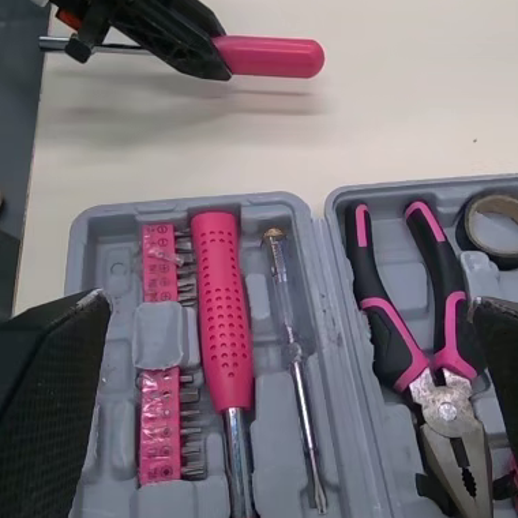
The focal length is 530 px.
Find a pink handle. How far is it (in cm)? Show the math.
Location: (224, 329)
Edge pixels: (200, 314), (246, 309)
Size in the image = √((246 − 200)² + (314 − 309)²) = 46 px
Physical size ≈ 2.1 cm
Distance from the camera = focal length × physical size ÷ size in the image = 530 × 2.1 ÷ 46 = 24.2 cm
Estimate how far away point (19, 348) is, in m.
0.069
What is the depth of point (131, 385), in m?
0.232
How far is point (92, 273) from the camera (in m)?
0.263
